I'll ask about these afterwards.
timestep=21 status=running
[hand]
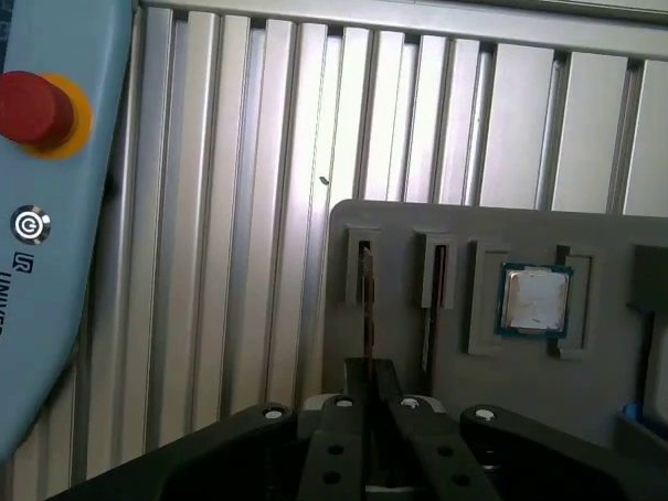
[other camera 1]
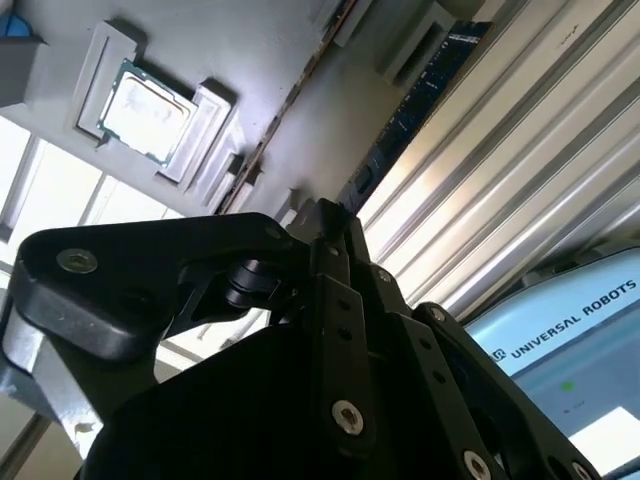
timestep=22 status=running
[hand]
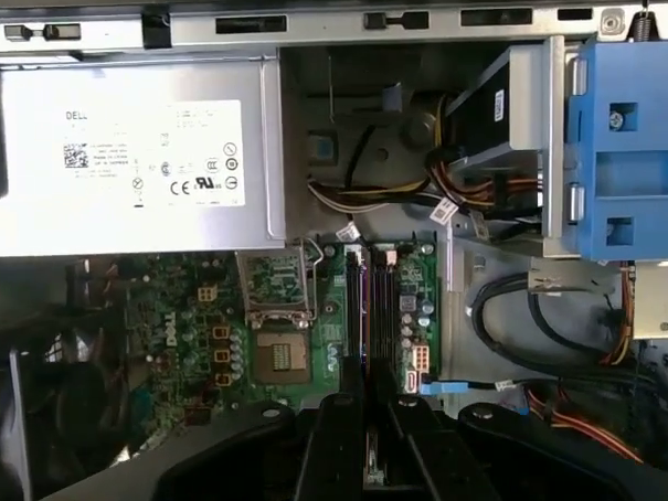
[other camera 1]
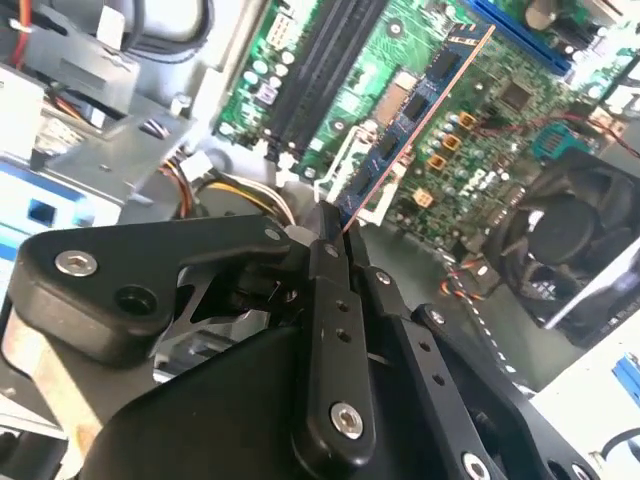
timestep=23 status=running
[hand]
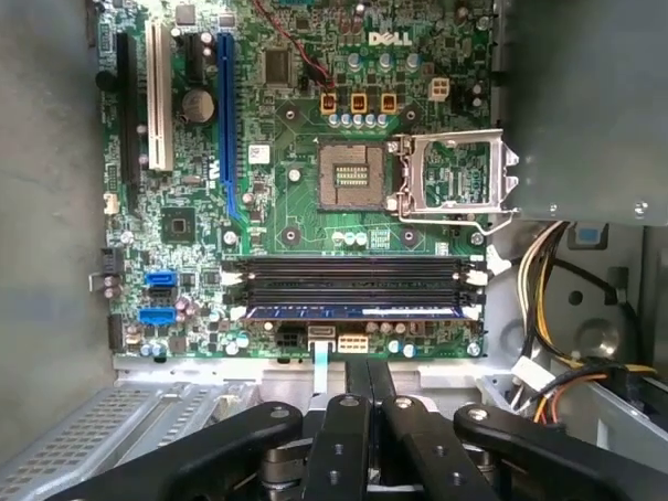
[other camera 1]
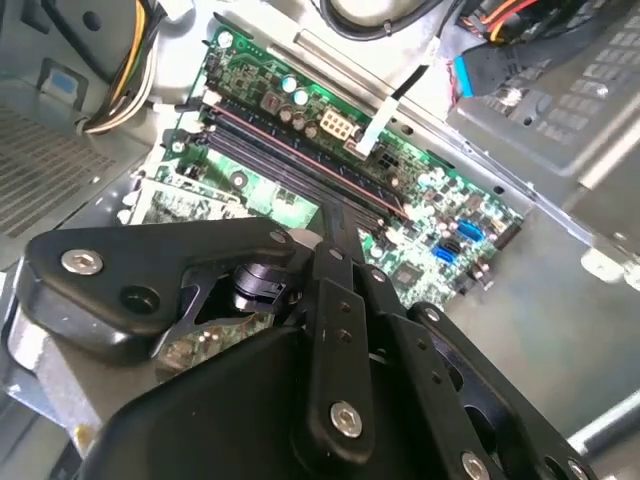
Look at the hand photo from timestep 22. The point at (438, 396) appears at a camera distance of 34.5cm.
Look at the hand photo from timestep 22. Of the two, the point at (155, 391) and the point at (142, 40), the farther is the point at (155, 391).
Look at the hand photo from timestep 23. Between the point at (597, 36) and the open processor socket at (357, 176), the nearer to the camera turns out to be the point at (597, 36).
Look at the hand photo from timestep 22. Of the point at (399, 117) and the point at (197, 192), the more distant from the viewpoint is the point at (399, 117).
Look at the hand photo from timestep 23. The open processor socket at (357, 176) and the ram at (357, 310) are 8.4cm apart.
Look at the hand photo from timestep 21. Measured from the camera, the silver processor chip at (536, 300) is 21.6cm away.
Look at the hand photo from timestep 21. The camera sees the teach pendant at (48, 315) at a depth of 20.1cm.
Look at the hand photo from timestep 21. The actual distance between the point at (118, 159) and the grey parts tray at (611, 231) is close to 25.9cm.
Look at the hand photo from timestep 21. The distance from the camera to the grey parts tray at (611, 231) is 22.5cm.
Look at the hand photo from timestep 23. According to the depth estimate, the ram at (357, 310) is 26.6cm from the camera.
